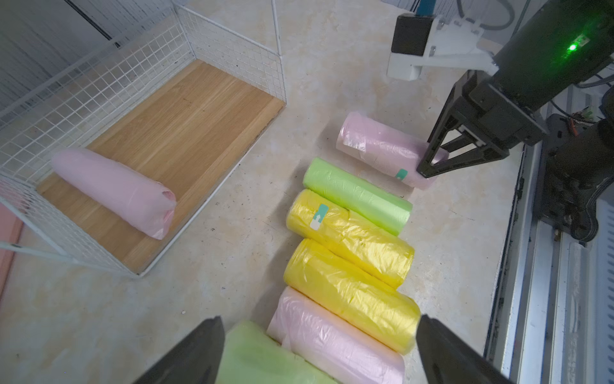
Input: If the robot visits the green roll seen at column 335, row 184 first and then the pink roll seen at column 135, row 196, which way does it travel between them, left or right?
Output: left
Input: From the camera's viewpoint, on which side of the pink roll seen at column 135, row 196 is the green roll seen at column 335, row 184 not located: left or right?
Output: left
